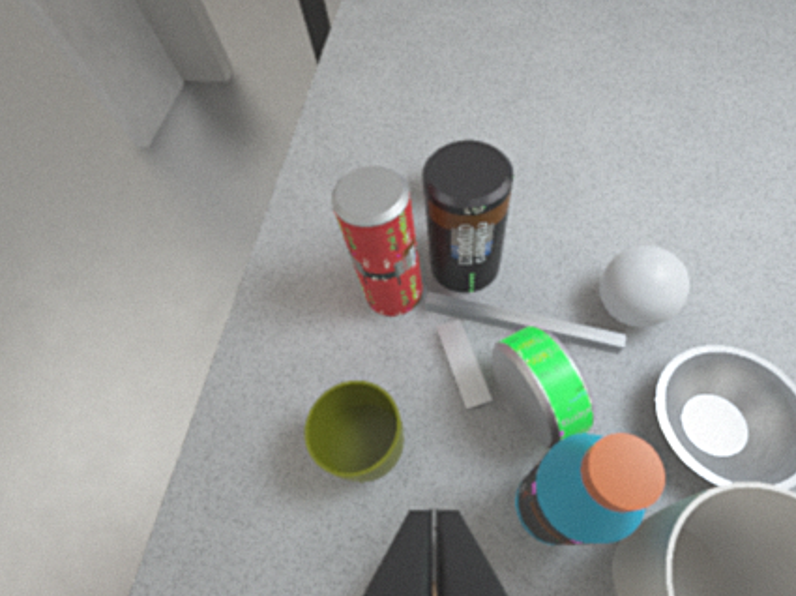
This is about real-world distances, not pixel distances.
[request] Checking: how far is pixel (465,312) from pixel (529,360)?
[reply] 11 cm
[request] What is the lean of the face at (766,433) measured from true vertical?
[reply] 53 degrees
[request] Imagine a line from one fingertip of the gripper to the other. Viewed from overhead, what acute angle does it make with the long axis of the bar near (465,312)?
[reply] 16 degrees
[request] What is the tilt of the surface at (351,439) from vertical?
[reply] 90 degrees
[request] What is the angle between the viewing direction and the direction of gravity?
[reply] 31 degrees
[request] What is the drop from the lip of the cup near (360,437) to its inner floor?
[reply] 5 cm
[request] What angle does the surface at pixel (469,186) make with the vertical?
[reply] 90 degrees
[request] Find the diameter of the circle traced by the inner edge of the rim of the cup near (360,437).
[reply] 6 cm
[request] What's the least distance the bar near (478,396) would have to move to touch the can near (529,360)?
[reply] 1 cm
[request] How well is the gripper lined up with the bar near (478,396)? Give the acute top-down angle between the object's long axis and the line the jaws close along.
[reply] 72 degrees
